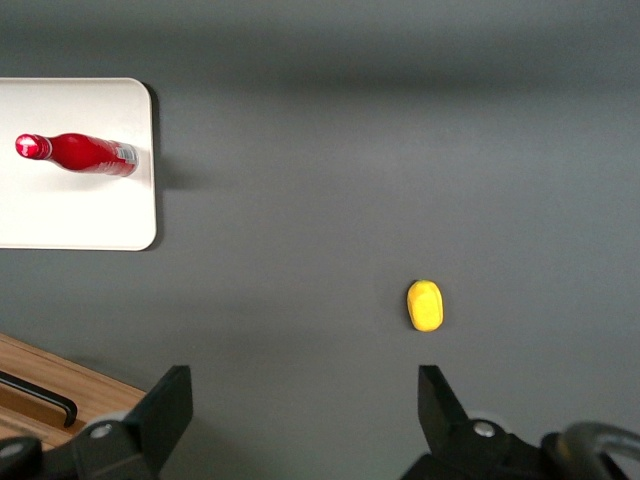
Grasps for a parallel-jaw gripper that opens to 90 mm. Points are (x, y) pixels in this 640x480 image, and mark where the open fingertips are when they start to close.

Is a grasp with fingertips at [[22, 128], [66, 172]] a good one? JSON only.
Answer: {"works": true}

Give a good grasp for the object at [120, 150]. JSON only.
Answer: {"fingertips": [[37, 125], [59, 170]]}

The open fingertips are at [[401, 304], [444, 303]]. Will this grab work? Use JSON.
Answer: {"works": true}

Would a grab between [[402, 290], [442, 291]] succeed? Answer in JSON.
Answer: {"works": true}

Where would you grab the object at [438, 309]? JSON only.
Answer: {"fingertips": [[400, 303], [444, 302]]}

